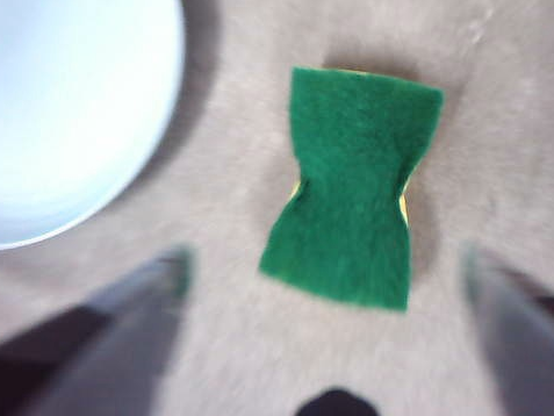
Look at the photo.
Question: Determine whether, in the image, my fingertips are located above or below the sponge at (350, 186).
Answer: below

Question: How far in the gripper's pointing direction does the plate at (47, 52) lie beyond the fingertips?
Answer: 16.7 centimetres

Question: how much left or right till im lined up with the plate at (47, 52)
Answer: 15.0 centimetres left

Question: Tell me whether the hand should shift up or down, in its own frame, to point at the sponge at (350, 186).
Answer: down

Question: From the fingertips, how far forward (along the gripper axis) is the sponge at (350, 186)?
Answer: 9.0 centimetres

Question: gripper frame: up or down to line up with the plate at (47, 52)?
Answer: up

